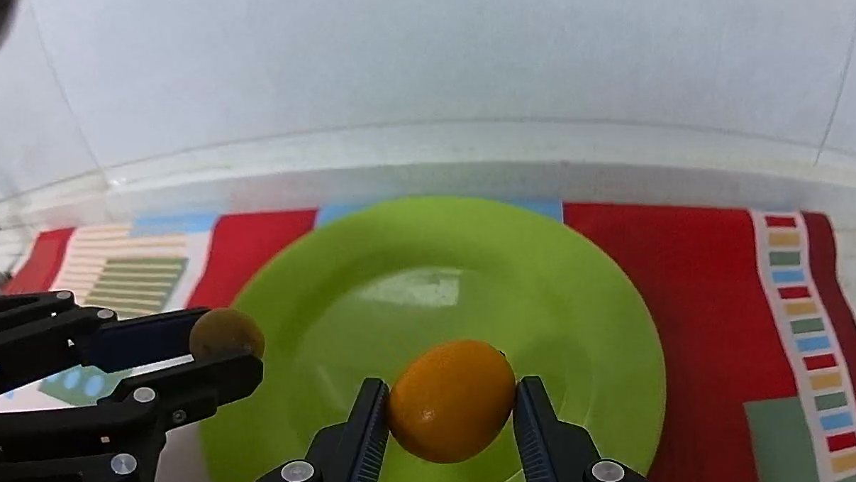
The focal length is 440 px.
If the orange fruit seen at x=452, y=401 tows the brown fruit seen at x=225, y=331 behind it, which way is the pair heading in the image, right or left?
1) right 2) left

1) right

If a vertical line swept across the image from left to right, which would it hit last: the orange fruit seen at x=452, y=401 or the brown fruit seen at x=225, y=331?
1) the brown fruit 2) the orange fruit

2) the orange fruit

